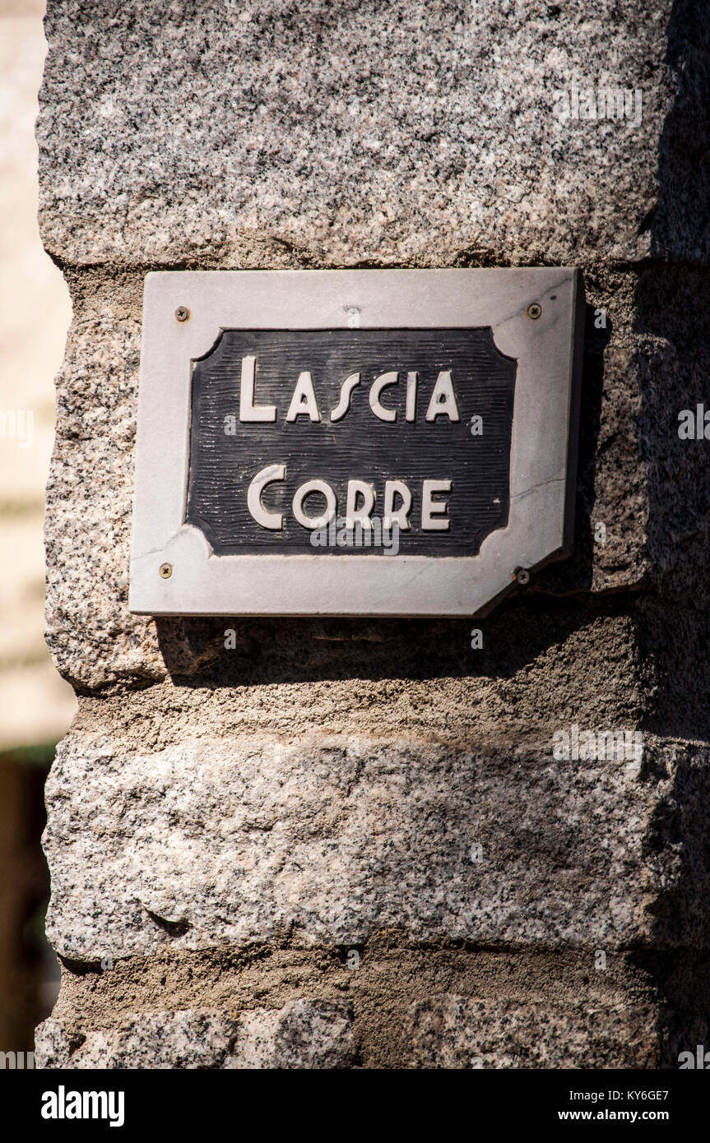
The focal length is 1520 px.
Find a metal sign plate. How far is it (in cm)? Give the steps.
Position in the image: (352, 440)
Opposite edges: (136, 478), (575, 399)
Apparent size = √((575 − 136)² + (478 − 399)²) = 446 px
True size ≈ 30.0 cm
Distance from the camera = focal length × true size ÷ apparent size = 1520 × 30.0 ÷ 446 = 102.2 cm
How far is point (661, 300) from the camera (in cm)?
103.9
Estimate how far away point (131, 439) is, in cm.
107.2
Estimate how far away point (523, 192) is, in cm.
103.0
